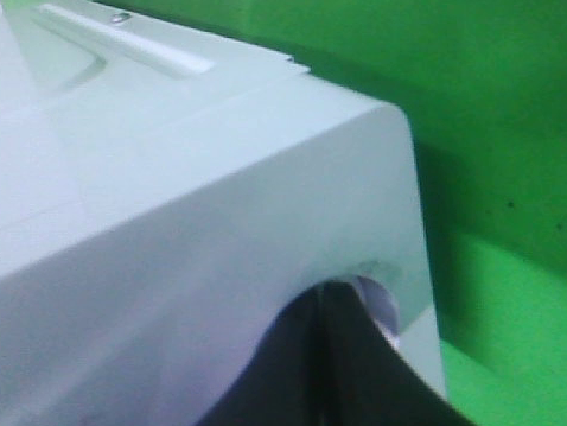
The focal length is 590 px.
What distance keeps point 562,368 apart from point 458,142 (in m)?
0.053

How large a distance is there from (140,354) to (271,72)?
7.1 centimetres

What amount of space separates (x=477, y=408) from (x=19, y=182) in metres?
0.128

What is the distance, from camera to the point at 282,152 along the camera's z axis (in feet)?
0.318

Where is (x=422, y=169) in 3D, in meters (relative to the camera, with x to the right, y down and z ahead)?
(0.033, -0.010, 0.137)

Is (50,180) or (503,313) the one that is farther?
(503,313)

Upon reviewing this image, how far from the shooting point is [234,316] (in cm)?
10.1

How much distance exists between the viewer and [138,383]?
0.311 ft

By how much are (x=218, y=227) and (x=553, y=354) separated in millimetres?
80

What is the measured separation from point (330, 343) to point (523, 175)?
0.051m

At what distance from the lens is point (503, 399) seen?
5.92 inches

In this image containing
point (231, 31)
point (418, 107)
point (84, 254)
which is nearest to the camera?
point (84, 254)

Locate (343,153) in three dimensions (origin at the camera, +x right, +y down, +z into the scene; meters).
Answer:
(0.011, -0.010, 0.103)

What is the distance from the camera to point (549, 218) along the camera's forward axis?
0.365 feet

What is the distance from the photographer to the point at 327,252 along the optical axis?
0.107 m

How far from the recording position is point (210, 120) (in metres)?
0.116

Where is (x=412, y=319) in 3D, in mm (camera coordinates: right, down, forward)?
(27, 22, 126)

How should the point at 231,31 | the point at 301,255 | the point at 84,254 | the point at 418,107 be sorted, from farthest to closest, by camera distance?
1. the point at 231,31
2. the point at 418,107
3. the point at 301,255
4. the point at 84,254

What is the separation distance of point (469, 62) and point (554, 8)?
0.070 feet

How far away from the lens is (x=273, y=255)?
0.101 m

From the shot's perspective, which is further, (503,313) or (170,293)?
(503,313)

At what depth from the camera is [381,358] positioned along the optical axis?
0.277 feet

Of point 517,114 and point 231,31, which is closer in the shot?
point 517,114
